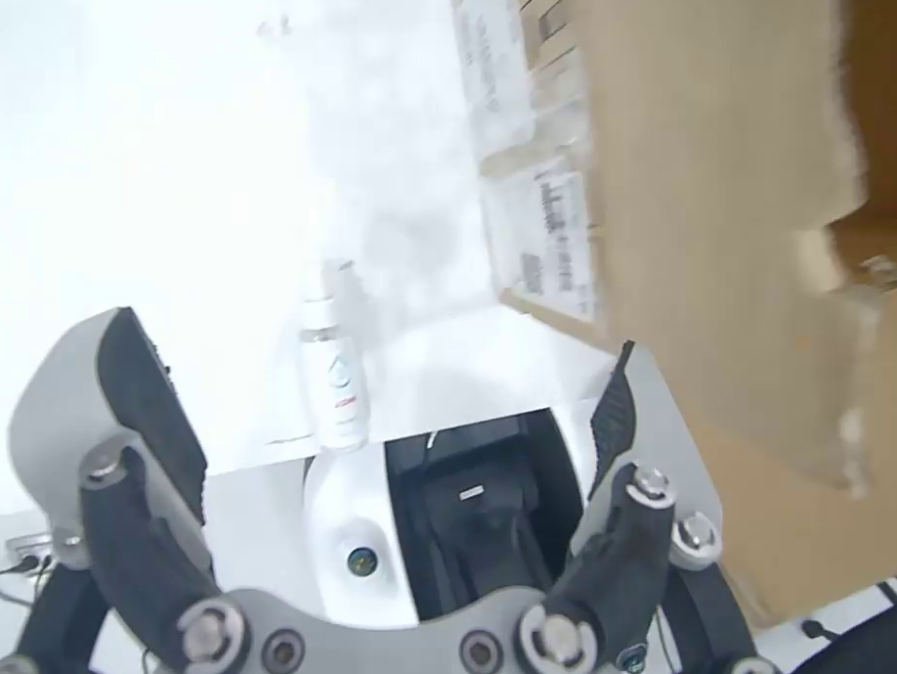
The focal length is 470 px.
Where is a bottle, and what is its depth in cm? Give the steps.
Location: (332, 378)
Edges: (310, 269), (346, 449)
Apparent size = sqrt((346 - 310)^2 + (449 - 269)^2) = 184 px
Actual size: about 13.5 cm
Distance = focal length * actual size / apparent size = 470 * 13.5 / 184 = 34.5 cm
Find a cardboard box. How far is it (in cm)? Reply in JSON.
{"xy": [745, 44], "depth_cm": 9.8}
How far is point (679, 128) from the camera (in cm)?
12.9
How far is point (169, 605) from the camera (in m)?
0.07
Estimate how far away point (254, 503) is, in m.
1.05
